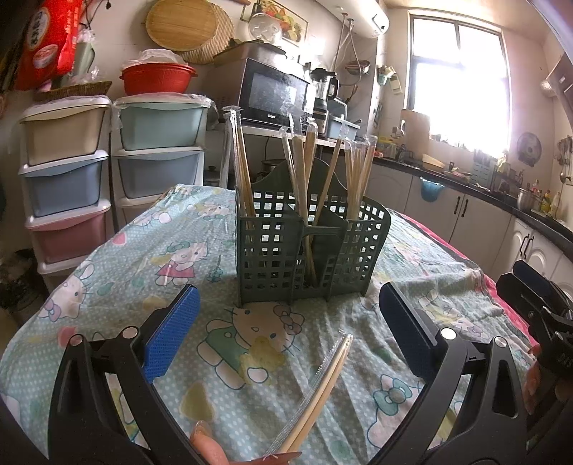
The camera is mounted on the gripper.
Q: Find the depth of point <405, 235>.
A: 51.6 cm
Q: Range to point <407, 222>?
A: 63.6 cm
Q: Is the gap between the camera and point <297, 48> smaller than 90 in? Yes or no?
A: yes
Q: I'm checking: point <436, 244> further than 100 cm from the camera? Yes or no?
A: no
